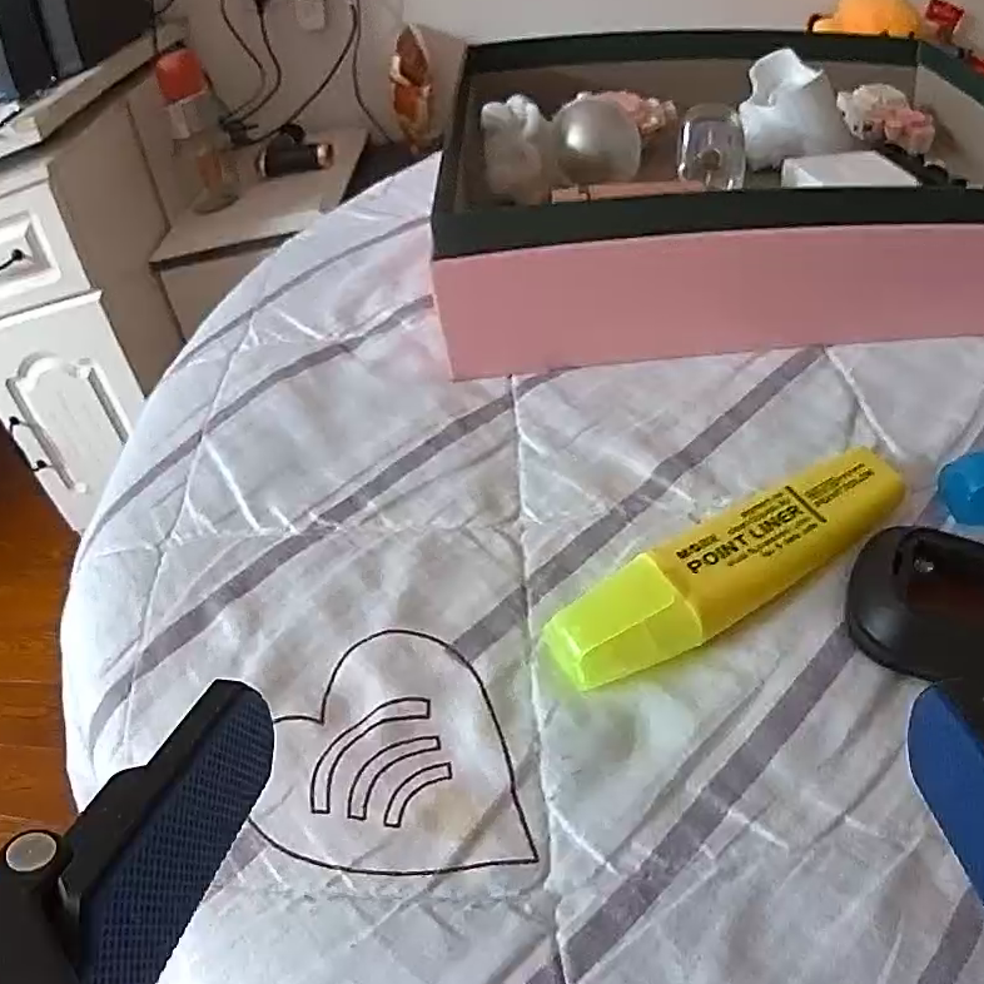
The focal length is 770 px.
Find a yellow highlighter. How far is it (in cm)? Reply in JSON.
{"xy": [710, 576], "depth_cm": 17.3}
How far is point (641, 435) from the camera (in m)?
0.23
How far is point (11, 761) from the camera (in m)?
0.86
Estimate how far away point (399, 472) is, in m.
0.22
